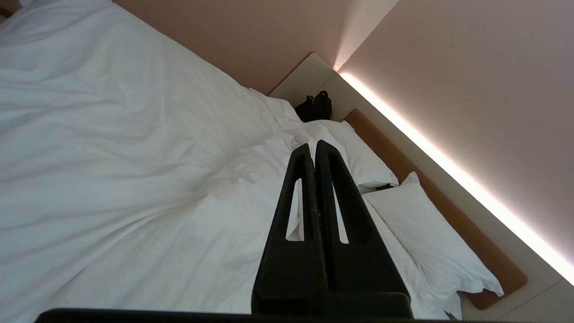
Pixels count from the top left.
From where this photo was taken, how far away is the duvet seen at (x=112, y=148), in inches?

22.1 in

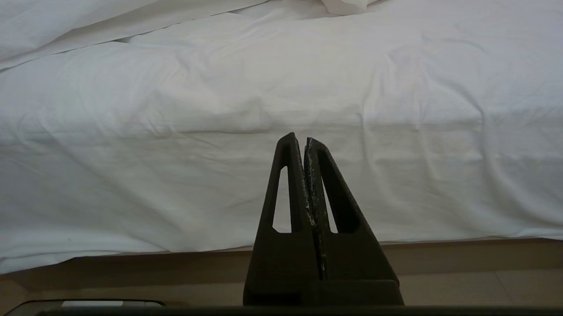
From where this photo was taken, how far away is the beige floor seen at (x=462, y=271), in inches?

29.0 in

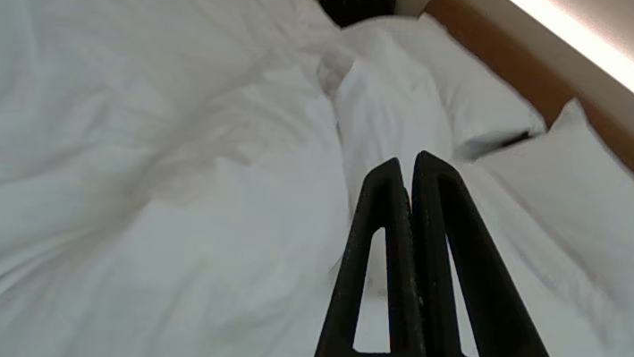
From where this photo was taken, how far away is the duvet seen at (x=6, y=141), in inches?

23.0 in

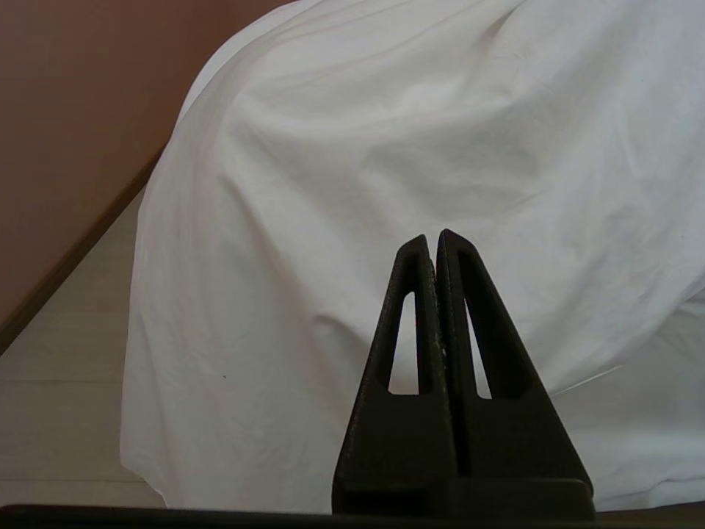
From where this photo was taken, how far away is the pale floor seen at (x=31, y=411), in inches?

36.8 in

